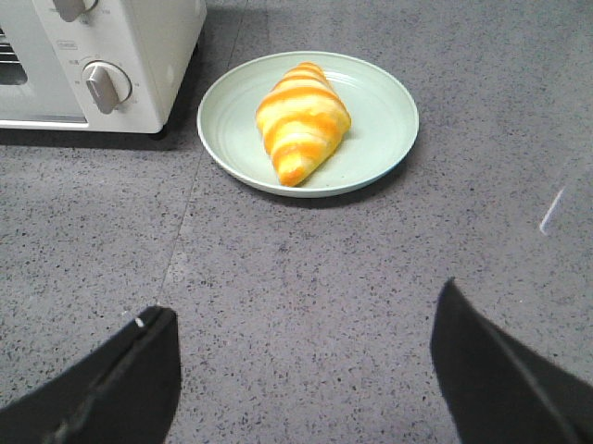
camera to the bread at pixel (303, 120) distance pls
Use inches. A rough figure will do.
15

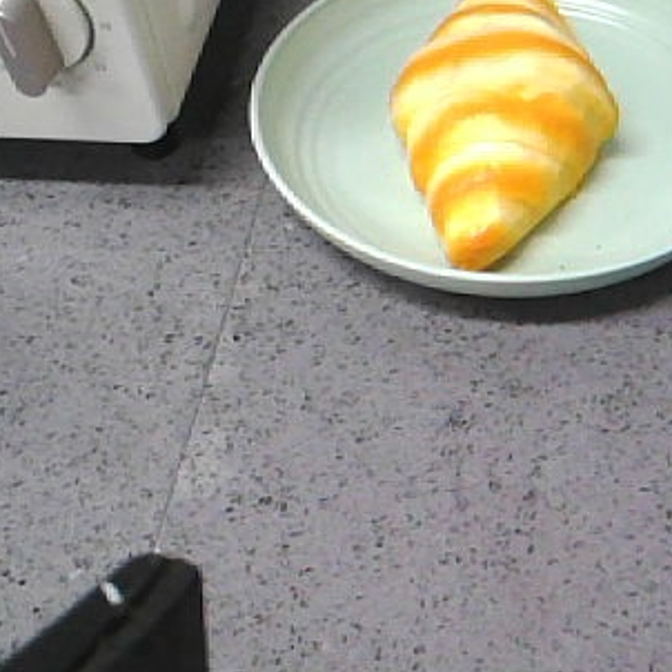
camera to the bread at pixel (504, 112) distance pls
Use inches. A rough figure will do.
15

